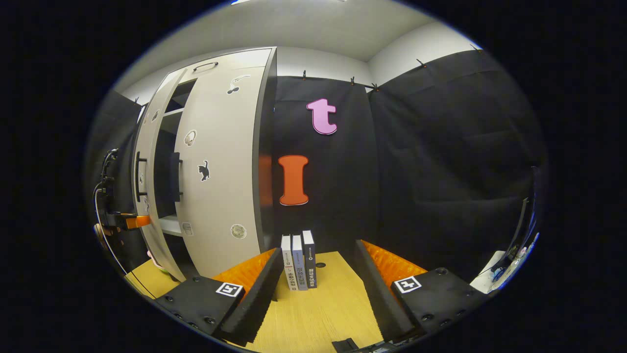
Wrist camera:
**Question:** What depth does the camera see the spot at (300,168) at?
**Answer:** 88 cm

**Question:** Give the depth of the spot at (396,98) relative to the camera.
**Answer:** 84 cm

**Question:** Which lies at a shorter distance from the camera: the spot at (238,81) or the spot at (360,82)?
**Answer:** The spot at (238,81)

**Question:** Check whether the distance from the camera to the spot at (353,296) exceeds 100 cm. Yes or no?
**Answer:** No

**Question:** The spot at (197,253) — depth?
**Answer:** 34 cm

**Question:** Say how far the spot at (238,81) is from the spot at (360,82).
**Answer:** 113 cm

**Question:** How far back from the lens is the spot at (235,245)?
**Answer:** 37 cm

